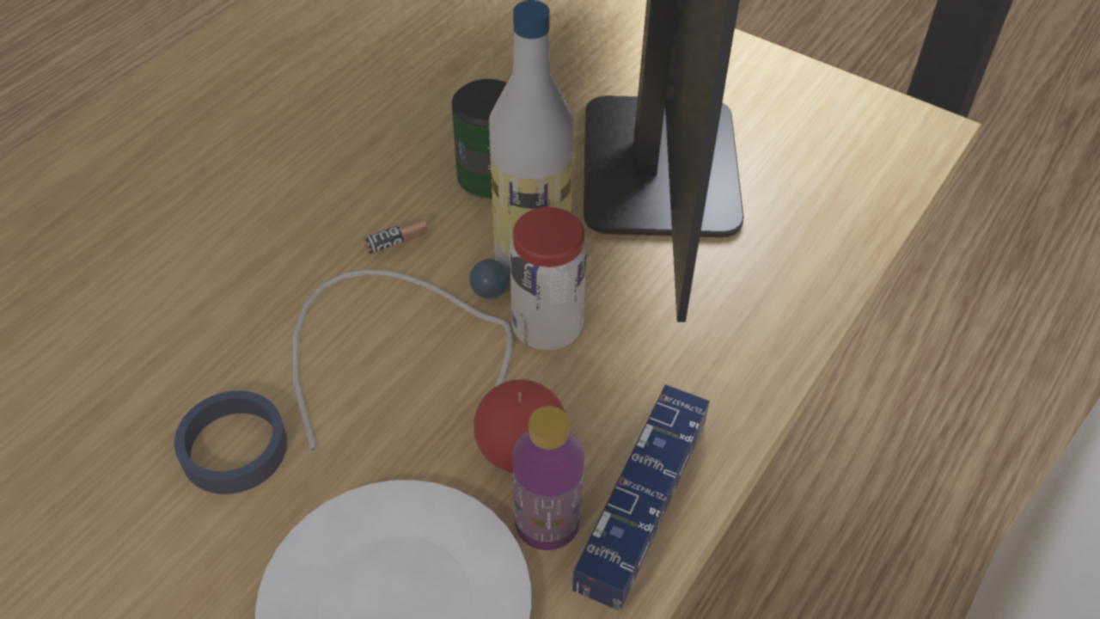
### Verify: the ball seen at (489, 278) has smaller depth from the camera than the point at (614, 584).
no

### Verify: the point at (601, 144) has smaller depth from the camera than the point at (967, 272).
yes

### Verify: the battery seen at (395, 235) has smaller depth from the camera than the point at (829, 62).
yes

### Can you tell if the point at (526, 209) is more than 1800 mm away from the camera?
no

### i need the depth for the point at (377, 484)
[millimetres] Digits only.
924

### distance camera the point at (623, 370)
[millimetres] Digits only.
1026

